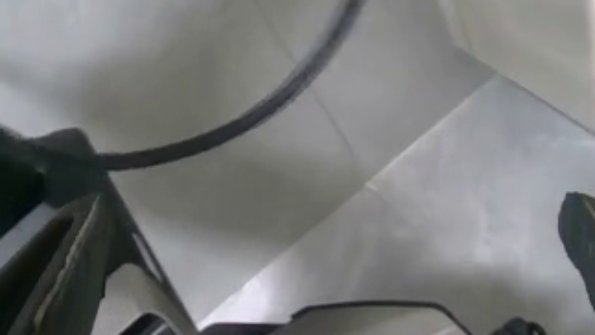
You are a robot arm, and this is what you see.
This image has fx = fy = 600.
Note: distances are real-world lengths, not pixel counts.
measured distance the spot at pixel (393, 59) to the spot at pixel (476, 164): 22 centimetres.
depth at the spot at pixel (476, 164): 90 centimetres.
camera-to-spot at pixel (393, 59) distance: 80 centimetres.
